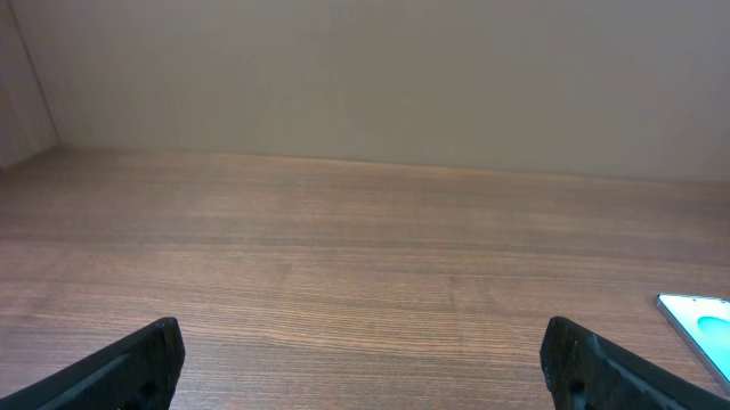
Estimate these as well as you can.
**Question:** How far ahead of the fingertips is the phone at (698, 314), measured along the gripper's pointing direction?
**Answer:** Close to 0.191 m.

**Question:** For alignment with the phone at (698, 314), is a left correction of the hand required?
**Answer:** No.

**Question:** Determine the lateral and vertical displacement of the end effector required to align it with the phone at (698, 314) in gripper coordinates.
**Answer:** You'd move 0.310 m right and 0.169 m down.

